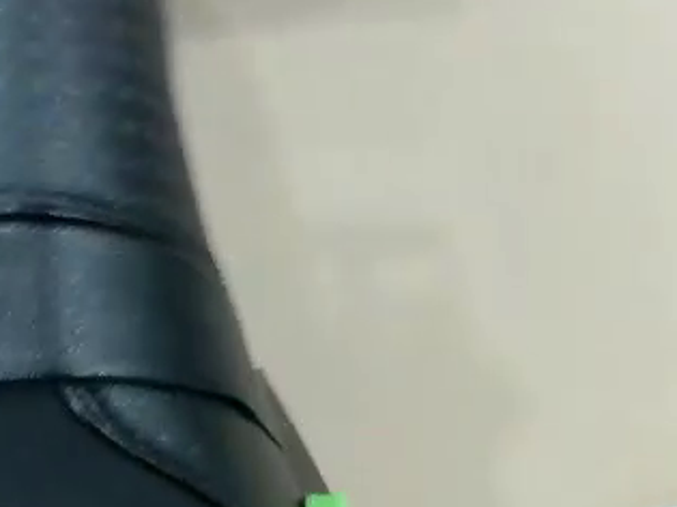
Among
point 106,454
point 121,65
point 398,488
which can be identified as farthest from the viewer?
point 398,488

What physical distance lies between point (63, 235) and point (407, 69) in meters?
0.338

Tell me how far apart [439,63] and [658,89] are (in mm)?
128

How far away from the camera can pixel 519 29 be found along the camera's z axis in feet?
1.364

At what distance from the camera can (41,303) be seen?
94 mm

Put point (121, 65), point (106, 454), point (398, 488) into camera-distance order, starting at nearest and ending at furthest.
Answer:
point (106, 454) < point (121, 65) < point (398, 488)

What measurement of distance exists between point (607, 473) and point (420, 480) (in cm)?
10.7

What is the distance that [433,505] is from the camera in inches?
16.03

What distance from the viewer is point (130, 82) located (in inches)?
4.52

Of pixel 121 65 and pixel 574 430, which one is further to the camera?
pixel 574 430

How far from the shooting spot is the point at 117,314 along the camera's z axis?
0.098m

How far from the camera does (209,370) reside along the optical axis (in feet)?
0.341

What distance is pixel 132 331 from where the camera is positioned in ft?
0.321

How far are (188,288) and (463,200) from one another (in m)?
0.319

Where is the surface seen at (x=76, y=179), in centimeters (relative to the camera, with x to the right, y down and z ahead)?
(-3.6, -1.1, 10.4)

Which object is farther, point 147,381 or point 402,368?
point 402,368

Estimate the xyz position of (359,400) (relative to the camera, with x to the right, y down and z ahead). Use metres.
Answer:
(0.012, 0.078, 0.408)

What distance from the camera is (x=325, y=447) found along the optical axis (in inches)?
16.01

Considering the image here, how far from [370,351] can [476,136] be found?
0.420 ft

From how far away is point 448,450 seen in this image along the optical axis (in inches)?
16.07

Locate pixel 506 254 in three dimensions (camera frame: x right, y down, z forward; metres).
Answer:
(0.090, 0.000, 0.412)

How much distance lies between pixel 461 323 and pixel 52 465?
13.31 inches

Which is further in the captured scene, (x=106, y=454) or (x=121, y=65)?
(x=121, y=65)
